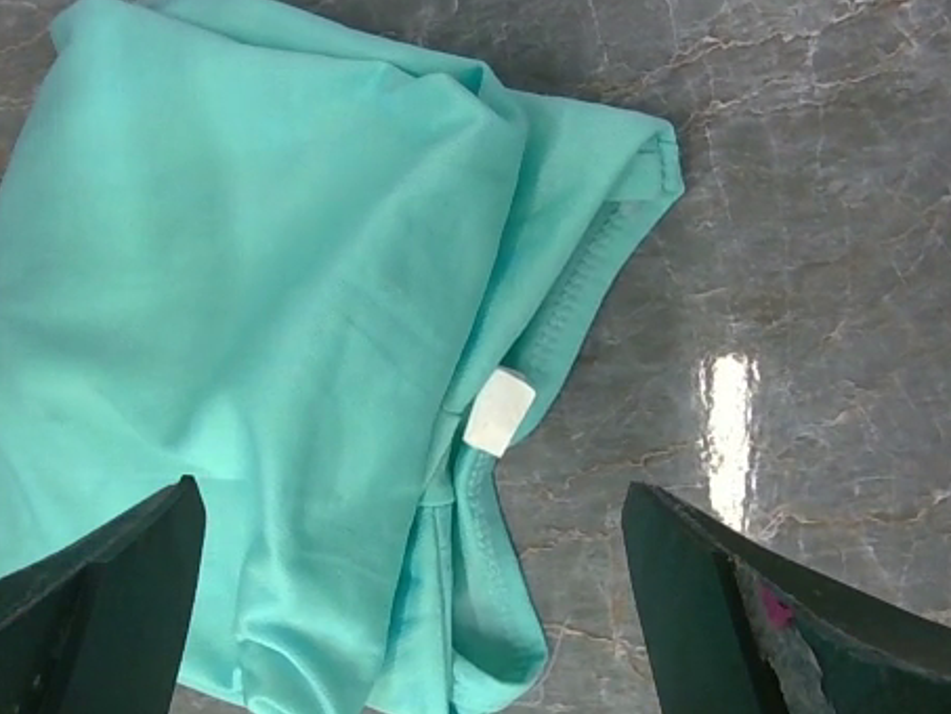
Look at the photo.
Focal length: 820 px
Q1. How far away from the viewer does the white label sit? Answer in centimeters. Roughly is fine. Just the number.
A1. 26

